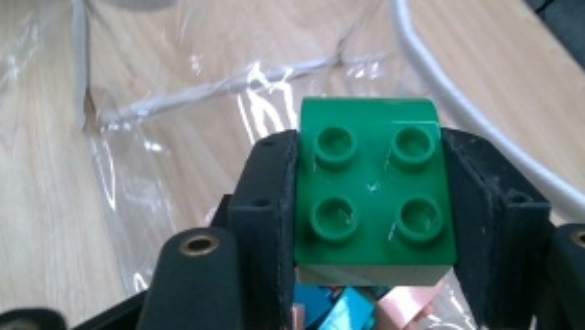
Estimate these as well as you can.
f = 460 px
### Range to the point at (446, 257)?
0.084 m, roughly.

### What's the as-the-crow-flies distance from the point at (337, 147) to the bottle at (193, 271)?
I'd need a view that shows the bottle, and this one doesn't.

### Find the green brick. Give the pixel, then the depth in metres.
(370, 191), 0.090 m

